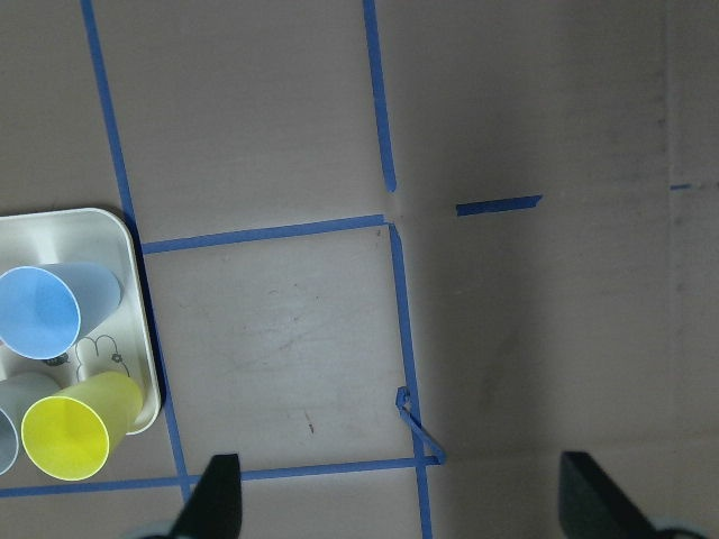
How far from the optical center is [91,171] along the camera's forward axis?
47.5 cm

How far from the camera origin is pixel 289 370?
1.641ft

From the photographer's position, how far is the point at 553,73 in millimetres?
434

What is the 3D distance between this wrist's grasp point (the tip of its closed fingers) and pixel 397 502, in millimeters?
401

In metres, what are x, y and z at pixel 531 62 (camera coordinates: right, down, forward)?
(0.140, -0.173, 0.434)

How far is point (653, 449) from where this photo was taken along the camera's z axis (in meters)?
0.49

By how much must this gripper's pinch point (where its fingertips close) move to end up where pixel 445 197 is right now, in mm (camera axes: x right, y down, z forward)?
(60, -122, 299)

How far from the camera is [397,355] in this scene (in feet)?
1.61

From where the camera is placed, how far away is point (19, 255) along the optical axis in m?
0.49

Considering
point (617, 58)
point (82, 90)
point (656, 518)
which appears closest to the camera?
point (617, 58)

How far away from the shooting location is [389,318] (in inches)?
19.05

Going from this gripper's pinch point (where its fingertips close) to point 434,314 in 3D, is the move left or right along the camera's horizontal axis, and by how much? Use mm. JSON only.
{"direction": "right", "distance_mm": 53}

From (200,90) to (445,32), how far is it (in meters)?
0.22

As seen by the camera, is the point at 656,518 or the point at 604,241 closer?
the point at 604,241

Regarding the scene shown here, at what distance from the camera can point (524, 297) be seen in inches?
18.59

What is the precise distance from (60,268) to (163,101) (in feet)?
0.55

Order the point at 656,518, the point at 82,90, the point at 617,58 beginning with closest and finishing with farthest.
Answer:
the point at 617,58 → the point at 82,90 → the point at 656,518

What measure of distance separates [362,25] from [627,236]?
29.3 cm

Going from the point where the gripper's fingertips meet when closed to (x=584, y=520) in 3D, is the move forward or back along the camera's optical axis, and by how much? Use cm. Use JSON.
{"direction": "back", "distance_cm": 3.2}

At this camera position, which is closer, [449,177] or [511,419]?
[449,177]

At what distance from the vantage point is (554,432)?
49.6 cm

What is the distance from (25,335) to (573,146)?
0.49 m

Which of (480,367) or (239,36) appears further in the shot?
(480,367)

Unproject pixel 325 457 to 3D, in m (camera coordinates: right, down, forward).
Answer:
(-0.039, 0.187, 0.516)

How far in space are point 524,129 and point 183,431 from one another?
43.2 cm

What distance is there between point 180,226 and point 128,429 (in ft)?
0.68

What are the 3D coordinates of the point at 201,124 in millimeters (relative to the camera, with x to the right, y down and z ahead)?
(-144, -128, 460)
